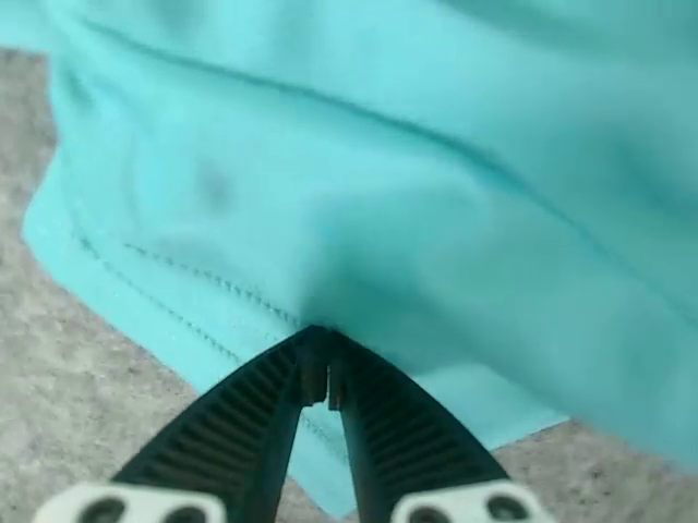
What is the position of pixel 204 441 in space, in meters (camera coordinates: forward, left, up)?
(0.089, 0.028, -0.032)

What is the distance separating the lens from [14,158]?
3.76 inches

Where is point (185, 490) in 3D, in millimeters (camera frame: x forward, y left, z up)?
(78, 27, -36)

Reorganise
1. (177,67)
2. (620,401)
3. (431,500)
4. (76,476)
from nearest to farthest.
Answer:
(431,500) → (177,67) → (620,401) → (76,476)

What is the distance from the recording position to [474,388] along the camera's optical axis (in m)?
0.119

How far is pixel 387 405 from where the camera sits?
0.099 m

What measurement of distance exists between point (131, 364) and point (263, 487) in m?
0.056

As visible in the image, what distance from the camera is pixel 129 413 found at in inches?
5.19

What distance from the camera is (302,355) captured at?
112 millimetres

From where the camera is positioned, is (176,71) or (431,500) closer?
(431,500)

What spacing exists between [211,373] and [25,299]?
0.045 m

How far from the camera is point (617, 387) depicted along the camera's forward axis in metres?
0.116

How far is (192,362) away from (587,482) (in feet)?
0.364

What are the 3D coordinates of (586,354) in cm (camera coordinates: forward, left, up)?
(11.0, -5.0, -2.1)

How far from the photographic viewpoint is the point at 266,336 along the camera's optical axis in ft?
0.396

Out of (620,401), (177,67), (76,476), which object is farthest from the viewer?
(76,476)

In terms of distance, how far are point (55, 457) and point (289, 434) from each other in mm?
87

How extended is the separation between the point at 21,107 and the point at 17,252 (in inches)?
1.31

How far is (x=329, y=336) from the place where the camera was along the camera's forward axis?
0.389ft

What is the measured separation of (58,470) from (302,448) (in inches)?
3.04

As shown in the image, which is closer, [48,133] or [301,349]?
[48,133]

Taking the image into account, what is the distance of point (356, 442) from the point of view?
0.309ft

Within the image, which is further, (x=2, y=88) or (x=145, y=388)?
(x=145, y=388)
